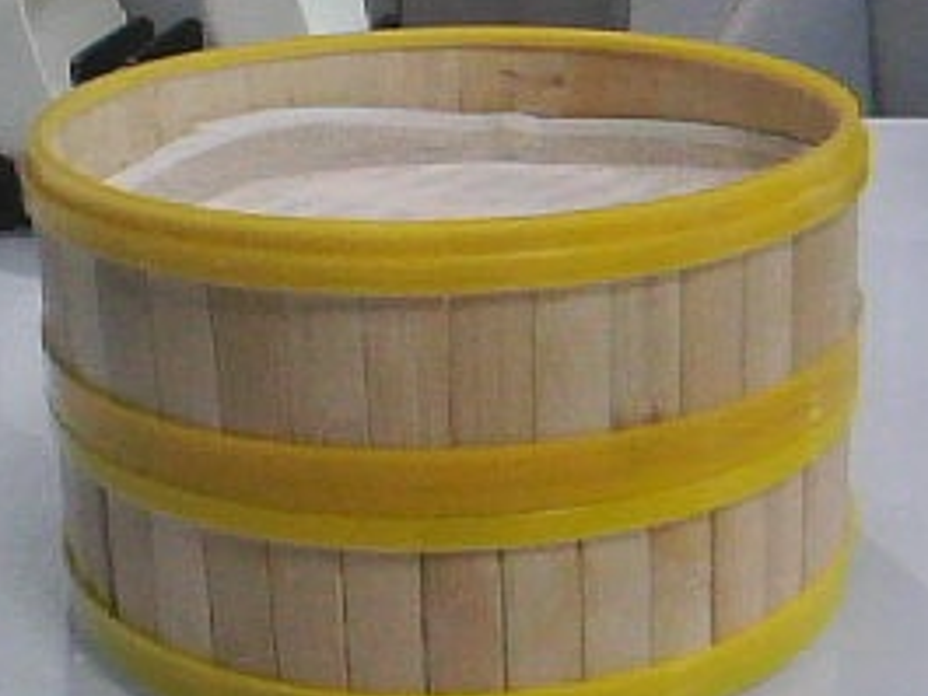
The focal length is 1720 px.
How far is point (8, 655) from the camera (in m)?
0.45
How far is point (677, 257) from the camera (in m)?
0.37
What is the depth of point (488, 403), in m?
0.37
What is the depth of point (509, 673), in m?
0.39
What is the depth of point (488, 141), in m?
0.56
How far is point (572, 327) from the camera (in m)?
0.37
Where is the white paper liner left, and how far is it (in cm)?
(337, 159), 54.1 cm
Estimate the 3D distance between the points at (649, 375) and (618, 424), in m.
0.01
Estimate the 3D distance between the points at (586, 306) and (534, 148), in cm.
19.8
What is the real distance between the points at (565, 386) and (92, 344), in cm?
11.3
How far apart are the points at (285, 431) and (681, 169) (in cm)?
20.0
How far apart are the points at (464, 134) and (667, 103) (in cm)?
6.8
